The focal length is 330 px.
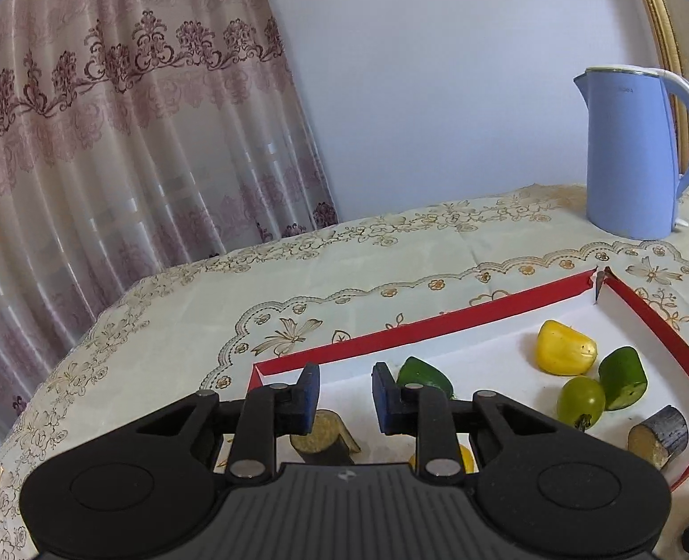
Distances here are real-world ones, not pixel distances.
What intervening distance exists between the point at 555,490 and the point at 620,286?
0.255 m

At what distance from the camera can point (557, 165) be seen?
960mm

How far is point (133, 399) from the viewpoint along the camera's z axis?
11.89 inches

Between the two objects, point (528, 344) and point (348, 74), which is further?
point (348, 74)

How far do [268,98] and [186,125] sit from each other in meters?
0.389

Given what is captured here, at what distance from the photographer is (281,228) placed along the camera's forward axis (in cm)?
121.6

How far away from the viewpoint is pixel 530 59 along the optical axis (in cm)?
80.0

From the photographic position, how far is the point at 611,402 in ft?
0.491

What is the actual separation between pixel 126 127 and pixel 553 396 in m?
1.032

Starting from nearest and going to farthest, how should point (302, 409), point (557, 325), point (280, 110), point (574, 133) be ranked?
point (302, 409) < point (557, 325) < point (574, 133) < point (280, 110)

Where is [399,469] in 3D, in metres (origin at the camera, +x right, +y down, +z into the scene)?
(0.011, 0.039, 0.060)

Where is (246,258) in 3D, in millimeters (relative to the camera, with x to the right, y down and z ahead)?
(-174, -39, 574)

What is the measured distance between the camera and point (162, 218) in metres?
0.842

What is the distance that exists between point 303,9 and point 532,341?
1297mm

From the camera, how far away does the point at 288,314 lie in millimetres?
380

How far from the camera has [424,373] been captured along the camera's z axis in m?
0.209

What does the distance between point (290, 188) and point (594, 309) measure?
1099 millimetres

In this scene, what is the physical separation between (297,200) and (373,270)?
909mm

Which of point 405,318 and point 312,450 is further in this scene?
point 405,318

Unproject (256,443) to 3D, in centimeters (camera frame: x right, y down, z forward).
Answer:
(-2.0, 3.7, 6.7)

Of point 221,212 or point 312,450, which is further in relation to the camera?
point 221,212

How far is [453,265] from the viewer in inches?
14.92

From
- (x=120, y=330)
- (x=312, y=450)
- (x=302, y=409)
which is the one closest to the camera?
(x=302, y=409)
